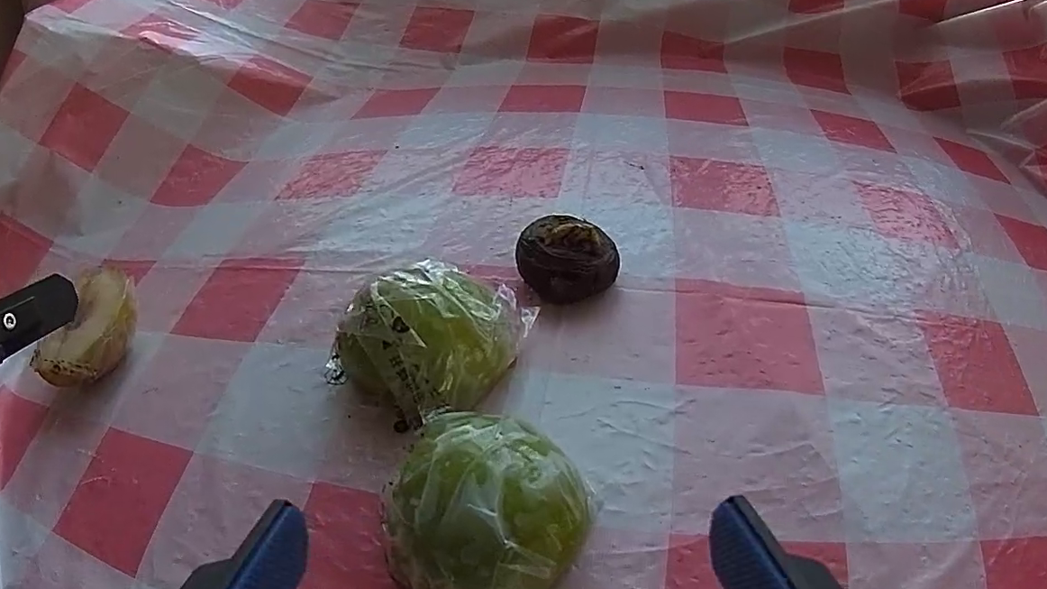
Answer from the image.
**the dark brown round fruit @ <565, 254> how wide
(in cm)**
4.1 cm

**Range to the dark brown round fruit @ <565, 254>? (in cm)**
21.0 cm

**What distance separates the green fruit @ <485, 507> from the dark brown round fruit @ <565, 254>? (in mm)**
114 mm

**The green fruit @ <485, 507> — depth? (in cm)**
12.9 cm

